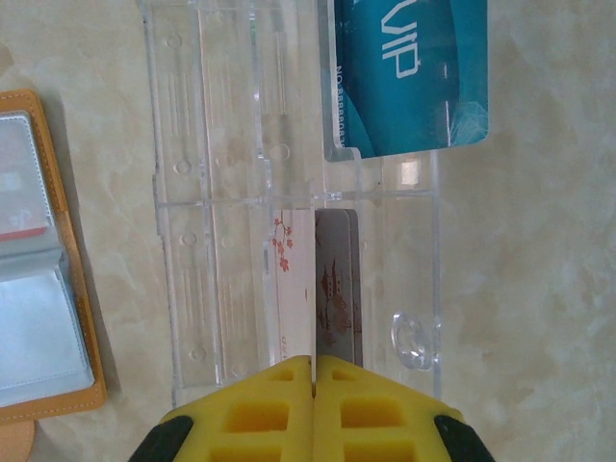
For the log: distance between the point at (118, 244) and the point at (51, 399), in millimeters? Around 84 mm, point to point.
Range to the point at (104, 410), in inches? The depth is 7.8 in.
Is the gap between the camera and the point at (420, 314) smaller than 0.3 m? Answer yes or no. yes
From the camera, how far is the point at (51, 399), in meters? Maybe 0.187 m.
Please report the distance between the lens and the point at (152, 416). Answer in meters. It's about 0.202 m away.
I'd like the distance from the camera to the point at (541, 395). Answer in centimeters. Around 22.4 cm.
